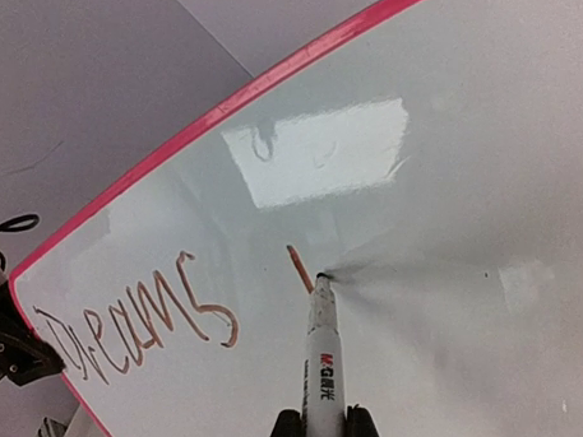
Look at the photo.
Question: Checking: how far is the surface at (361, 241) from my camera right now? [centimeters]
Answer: 14.0 centimeters

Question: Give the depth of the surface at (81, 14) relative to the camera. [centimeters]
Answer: 62.2 centimeters

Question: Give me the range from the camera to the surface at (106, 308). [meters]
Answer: 0.207 meters

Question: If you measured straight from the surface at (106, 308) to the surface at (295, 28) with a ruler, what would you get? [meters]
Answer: 0.553 meters

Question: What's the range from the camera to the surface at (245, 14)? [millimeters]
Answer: 667 millimeters

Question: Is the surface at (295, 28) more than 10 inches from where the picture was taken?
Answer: Yes

